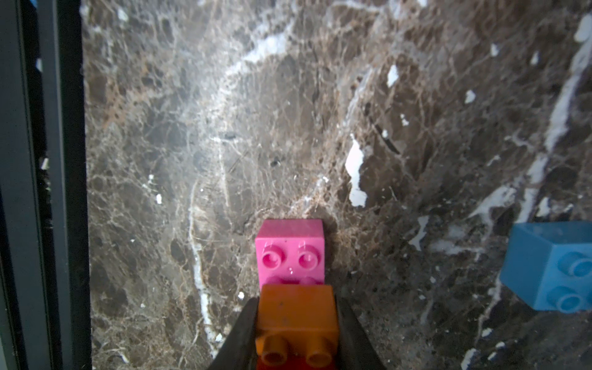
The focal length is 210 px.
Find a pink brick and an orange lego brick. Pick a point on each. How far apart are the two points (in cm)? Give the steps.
Pink brick: at (288, 240), depth ≈ 9.3 cm
Orange lego brick: at (297, 314), depth ≈ 7.9 cm
Difference across the image ≈ 2.3 cm
Depth difference = 9.3 - 7.9 = 1.4 cm
Total distance = sqrt(difference across the image^2 + depth difference^2) = sqrt(2.3^2 + 1.4^2) = 2.7 cm
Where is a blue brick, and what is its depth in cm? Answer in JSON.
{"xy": [537, 243], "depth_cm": 9.1}
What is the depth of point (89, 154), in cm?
10.9
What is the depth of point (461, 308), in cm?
12.0
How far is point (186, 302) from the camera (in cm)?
13.5
